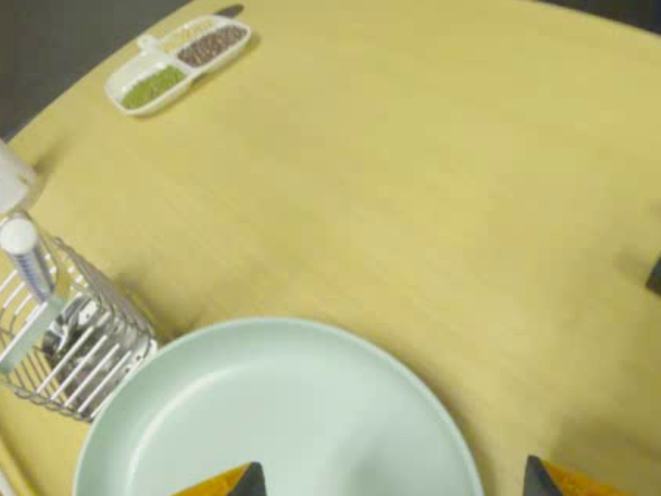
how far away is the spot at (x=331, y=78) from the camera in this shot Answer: 42.5 cm.
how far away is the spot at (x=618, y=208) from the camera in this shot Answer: 24.6 cm.
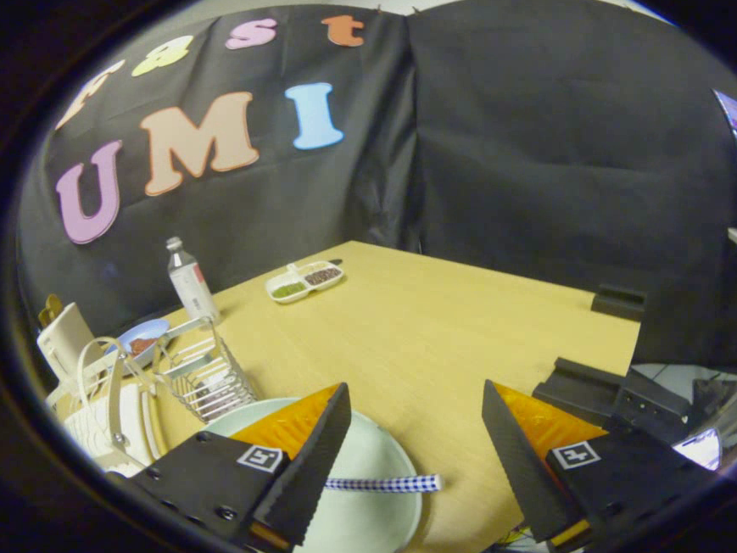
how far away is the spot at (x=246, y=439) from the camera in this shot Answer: 8.3 cm.
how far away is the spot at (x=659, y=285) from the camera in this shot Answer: 47.9 cm.
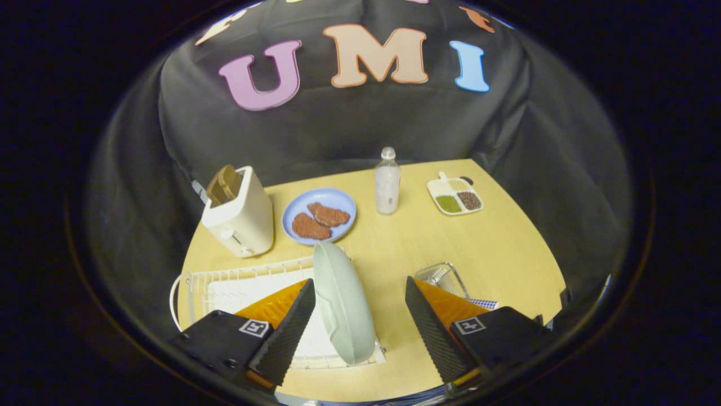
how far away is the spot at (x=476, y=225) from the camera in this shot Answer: 46.2 cm.
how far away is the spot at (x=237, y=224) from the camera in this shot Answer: 30.6 cm.
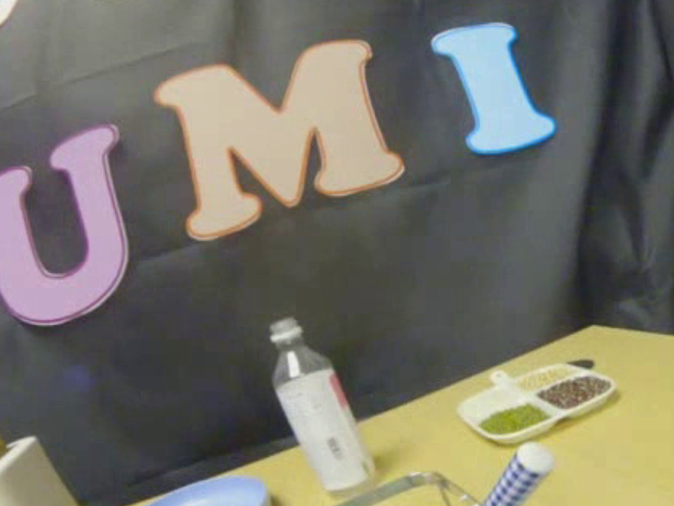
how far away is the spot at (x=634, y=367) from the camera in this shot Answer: 57.3 cm.
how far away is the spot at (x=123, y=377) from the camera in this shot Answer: 79.9 cm.
